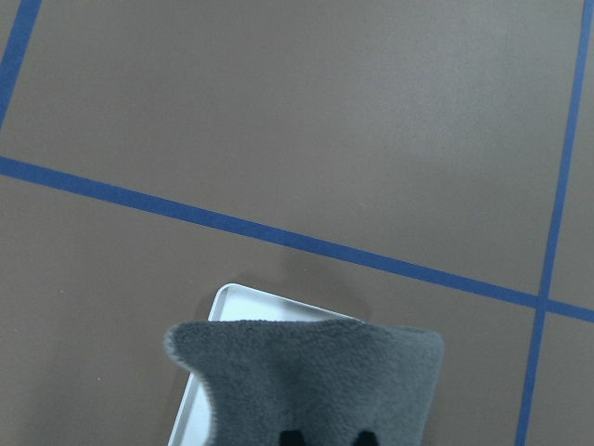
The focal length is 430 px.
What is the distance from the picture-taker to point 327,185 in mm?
295

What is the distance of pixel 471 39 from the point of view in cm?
33.6

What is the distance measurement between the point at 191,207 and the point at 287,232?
0.063 m

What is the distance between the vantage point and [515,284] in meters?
0.337

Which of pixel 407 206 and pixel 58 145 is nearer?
pixel 58 145

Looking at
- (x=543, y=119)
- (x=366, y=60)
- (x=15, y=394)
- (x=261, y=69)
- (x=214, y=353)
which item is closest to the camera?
(x=214, y=353)

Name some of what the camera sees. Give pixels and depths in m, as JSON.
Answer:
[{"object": "cloth", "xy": [306, 381], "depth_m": 0.178}]

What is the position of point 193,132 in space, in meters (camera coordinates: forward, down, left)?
(0.270, -0.058, 0.065)

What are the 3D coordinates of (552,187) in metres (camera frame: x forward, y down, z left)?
(0.353, -0.031, -0.209)

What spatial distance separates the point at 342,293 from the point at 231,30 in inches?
7.42

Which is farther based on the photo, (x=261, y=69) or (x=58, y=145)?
(x=261, y=69)

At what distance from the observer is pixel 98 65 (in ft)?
0.838

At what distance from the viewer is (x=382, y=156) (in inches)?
12.13

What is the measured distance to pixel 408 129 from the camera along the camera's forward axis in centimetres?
31.5

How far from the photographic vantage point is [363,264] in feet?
0.983

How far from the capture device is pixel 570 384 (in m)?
0.349

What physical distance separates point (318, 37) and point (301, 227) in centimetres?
13.2

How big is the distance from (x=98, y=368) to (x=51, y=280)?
0.057 meters
